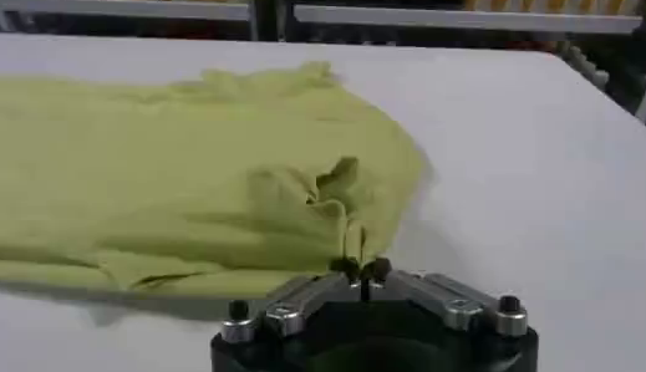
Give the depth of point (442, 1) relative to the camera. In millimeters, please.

1045 mm.

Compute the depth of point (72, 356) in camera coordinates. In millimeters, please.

216 mm.

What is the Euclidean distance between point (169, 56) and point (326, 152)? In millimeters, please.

330 mm.

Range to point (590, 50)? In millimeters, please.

1169 mm.

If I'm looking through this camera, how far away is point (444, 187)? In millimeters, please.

333 mm.

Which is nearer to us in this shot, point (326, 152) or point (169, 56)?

Point (326, 152).

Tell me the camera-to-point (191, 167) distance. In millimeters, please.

333 mm.

